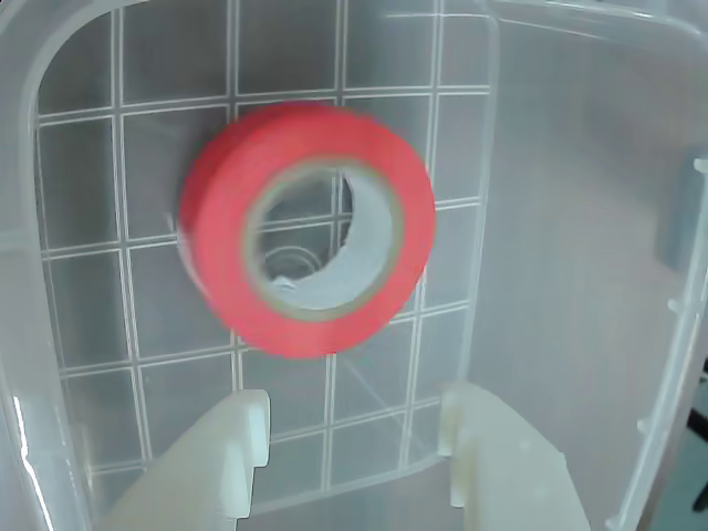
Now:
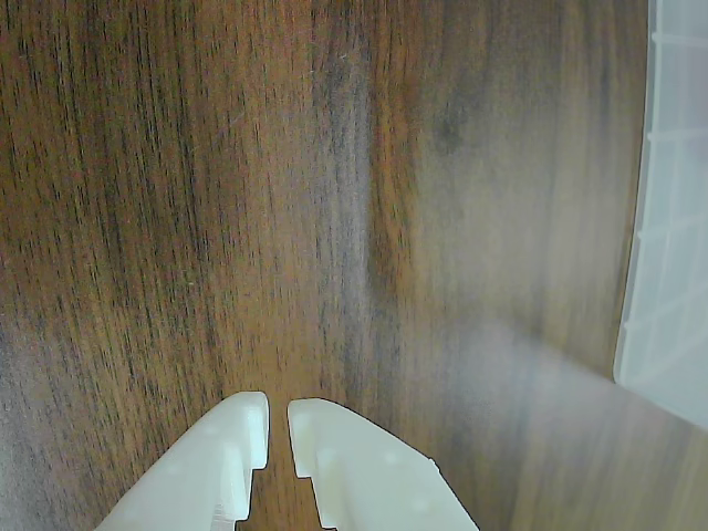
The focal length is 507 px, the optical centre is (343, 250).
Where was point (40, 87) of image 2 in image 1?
out of view
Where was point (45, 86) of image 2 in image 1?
out of view
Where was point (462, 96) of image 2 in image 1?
out of view
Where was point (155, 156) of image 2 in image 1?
out of view
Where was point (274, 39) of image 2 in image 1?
out of view
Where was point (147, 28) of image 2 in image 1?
out of view
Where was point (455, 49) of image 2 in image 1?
out of view
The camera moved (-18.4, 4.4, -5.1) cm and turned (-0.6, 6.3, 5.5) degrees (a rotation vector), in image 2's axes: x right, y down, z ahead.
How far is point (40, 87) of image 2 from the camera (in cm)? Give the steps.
Same point in image 1: out of view, so can't triangulate
Depth by eye ≈ 7.2 cm
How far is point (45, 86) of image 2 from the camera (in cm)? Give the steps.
Same point in image 1: out of view, so can't triangulate
Depth by eye ≈ 7.3 cm
